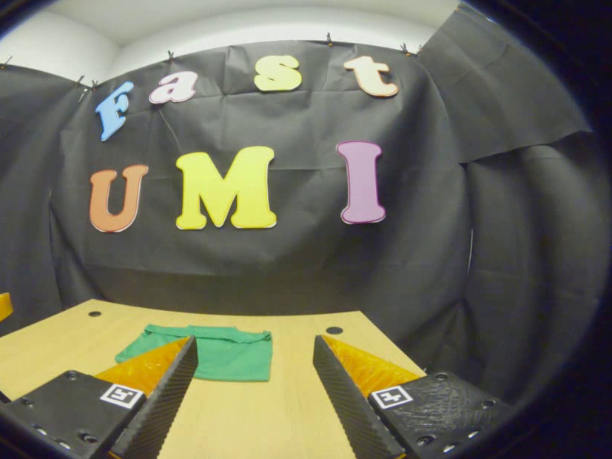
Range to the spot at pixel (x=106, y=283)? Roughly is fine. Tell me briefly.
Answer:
Roughly 26 inches.
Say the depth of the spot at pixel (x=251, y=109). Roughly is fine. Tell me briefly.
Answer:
Maybe 30 inches.
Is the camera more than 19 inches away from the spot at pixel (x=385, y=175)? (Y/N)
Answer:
Y.
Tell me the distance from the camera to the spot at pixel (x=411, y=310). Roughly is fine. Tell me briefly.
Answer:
About 30 inches.
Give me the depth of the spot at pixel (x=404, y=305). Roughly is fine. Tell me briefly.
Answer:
It's about 30 inches away.
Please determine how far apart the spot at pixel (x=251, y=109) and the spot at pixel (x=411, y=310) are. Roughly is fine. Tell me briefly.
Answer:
About 40 inches.
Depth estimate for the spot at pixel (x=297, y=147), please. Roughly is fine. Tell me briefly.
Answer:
Looks like 30 inches.
